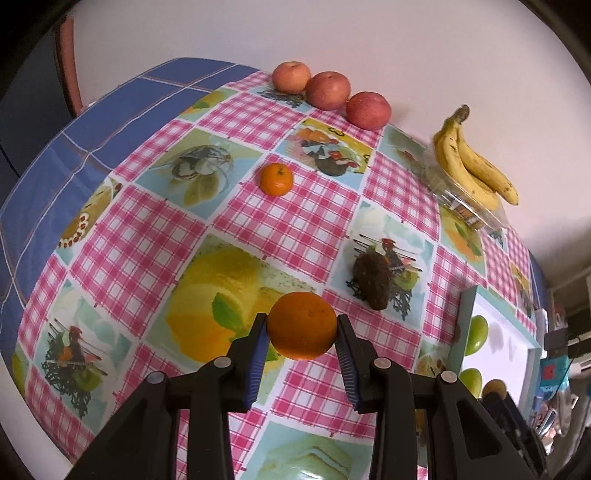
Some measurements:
what is distance between the dark avocado near (374, 283) and the small tangerine near (276, 179)
A rough figure will do. Reply in plain English.
The distance of the dark avocado near (374, 283) from the small tangerine near (276, 179) is about 13 cm.
With the dark avocado near (374, 283) as zero, what's the depth of the spot at (316, 144)? A rough figure will do. Reply in plain English.
Subtracting the depth of the dark avocado near (374, 283) from that of the spot at (316, 144) gives 8 cm.
I need the actual distance from the spot at (316, 144) to the spot at (484, 189), not the on-screen one. A rough figure will do. Reply in plain English.
The real-world distance between the spot at (316, 144) and the spot at (484, 189) is approximately 27 cm.
Estimate the distance between the camera and the small tangerine near (276, 179). A rough figure will do. Reply in plain English.
Measured from the camera, the small tangerine near (276, 179) is 21 cm away.
What's the range from the camera to the spot at (207, 213)? A rough figure will do. Reply in plain English.
The z-distance from the camera to the spot at (207, 213) is 21 cm.
hey which is further back, the spot at (290, 408) or the spot at (414, 82)
Reply in plain English.
Depth comparison of the spot at (290, 408) and the spot at (414, 82): the farther is the spot at (414, 82).
depth from camera for the spot at (484, 189)
A rough figure will do. Reply in plain English.
The camera's distance to the spot at (484, 189) comes out to 26 cm.
